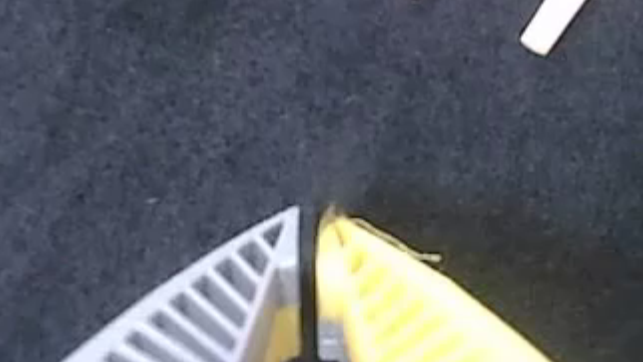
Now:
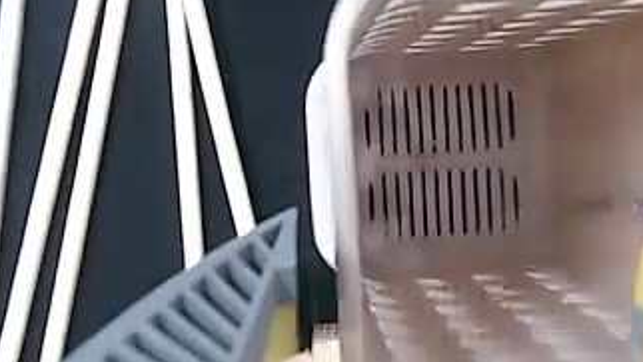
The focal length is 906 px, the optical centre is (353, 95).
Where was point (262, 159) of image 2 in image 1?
out of view
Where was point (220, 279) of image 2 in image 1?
on the gripper
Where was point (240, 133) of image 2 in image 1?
out of view
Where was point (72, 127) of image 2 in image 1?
out of view
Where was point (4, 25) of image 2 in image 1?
out of view
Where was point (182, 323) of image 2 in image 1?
on the gripper
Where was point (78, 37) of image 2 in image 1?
out of view
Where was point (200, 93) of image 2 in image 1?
out of view
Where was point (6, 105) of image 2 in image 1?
out of view
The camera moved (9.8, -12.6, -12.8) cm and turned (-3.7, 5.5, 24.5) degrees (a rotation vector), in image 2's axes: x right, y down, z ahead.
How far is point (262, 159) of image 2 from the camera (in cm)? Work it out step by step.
Same point in image 1: out of view, so can't triangulate
Depth by eye ≈ 27.9 cm
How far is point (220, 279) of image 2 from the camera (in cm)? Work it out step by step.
Same point in image 1: it moves with the camera, so can't triangulate
Depth by eye ≈ 11.5 cm
